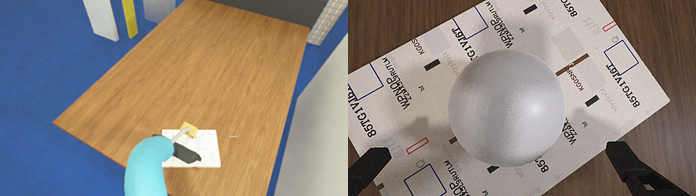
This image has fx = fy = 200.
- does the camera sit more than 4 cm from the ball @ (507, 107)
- Yes
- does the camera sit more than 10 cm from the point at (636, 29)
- Yes
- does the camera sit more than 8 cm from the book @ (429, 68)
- Yes
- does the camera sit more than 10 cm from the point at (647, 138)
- Yes
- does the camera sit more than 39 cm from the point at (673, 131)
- No
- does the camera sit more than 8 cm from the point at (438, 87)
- Yes
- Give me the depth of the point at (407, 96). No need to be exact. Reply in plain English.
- The depth of the point at (407, 96) is 15 cm.
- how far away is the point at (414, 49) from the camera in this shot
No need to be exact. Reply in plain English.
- From the lens, the point at (414, 49) is about 15 cm away.
